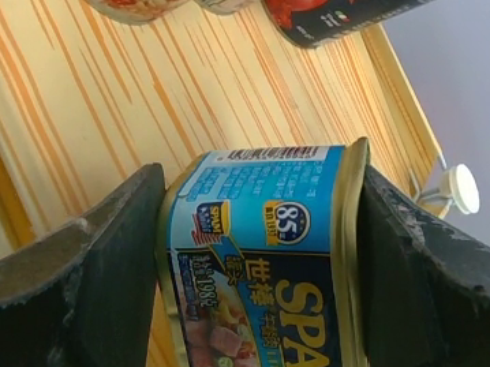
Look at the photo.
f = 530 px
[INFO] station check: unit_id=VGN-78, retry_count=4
(1) What distance separates the rectangular tin at pixel (260, 332) from the camera?
Solution: 12.8 centimetres.
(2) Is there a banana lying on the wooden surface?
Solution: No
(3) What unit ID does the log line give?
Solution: VGN-78
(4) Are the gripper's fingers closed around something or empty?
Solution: Closed around something
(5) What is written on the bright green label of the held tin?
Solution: The label is blue, not green; it says SPAM
